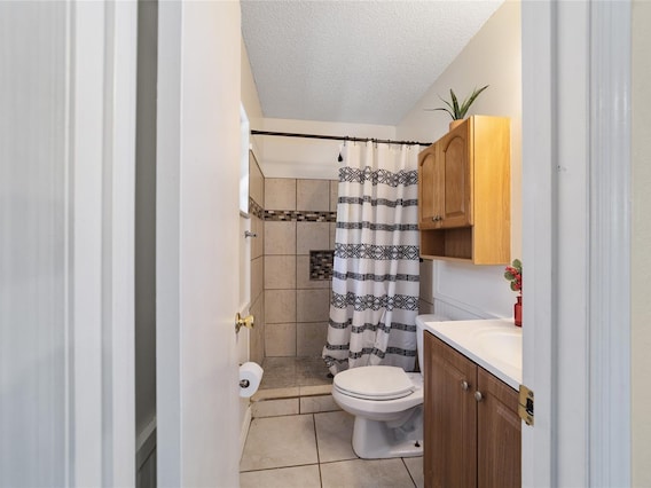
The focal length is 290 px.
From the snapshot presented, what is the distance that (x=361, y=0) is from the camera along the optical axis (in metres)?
1.42

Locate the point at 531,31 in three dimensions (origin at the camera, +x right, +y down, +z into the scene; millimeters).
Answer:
(357, -368, 481)

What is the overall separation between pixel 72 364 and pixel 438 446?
1323 millimetres

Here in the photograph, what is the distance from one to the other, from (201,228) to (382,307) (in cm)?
183

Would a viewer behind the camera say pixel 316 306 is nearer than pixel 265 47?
No

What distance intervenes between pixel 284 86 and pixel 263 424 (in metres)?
2.43

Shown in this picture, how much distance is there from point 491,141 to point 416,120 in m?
1.15

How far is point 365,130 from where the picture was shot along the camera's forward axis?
9.43 ft

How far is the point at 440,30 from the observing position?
1599 mm

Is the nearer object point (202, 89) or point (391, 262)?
point (202, 89)

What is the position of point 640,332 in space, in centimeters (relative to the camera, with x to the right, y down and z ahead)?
(44, 12, 38)

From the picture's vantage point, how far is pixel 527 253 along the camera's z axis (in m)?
0.50

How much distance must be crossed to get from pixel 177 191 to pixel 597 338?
2.23 ft

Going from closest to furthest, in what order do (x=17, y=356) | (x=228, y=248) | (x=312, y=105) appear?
(x=17, y=356)
(x=228, y=248)
(x=312, y=105)

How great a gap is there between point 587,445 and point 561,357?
0.12 meters

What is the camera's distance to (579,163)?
0.40 meters

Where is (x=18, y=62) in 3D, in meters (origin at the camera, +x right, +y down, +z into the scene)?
(-0.35, -0.21, 0.35)

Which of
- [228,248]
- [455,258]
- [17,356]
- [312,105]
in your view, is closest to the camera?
[17,356]

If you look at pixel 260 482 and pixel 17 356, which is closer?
pixel 17 356

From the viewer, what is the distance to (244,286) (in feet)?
6.13

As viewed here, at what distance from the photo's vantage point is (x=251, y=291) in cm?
202

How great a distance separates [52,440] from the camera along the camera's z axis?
38 centimetres

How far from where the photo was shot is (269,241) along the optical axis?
2.84 m
